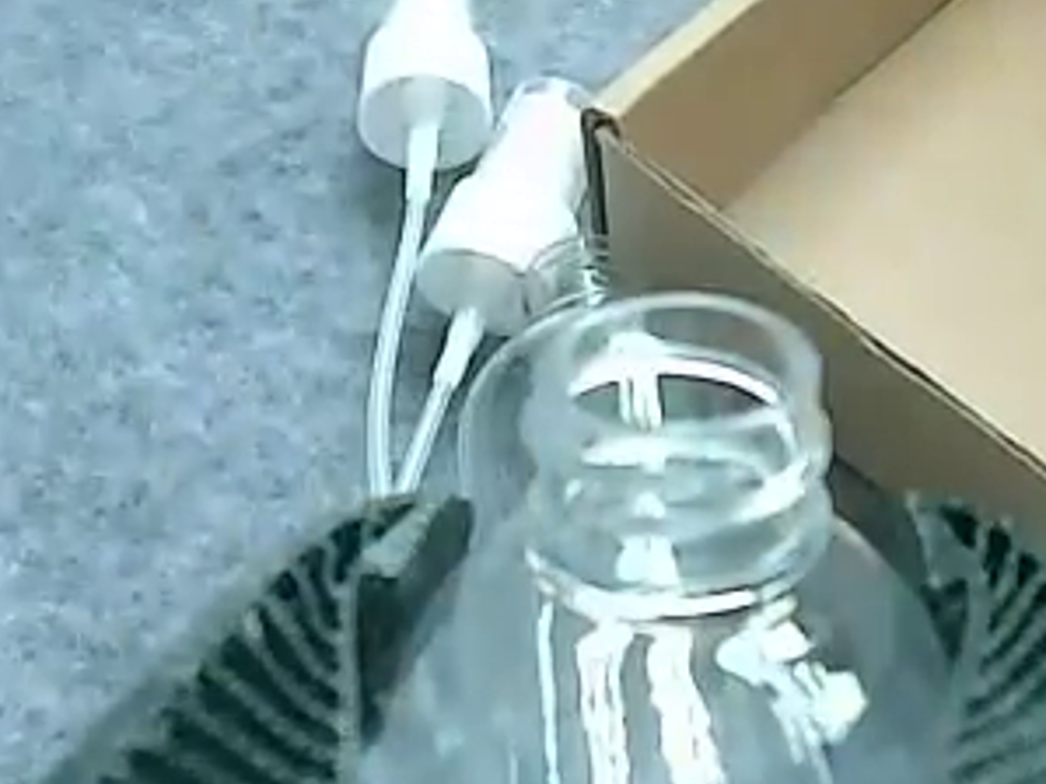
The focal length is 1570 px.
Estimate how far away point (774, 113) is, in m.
0.266
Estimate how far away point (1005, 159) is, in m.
0.277
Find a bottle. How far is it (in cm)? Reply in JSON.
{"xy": [666, 729], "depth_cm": 10.1}
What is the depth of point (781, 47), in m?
0.257
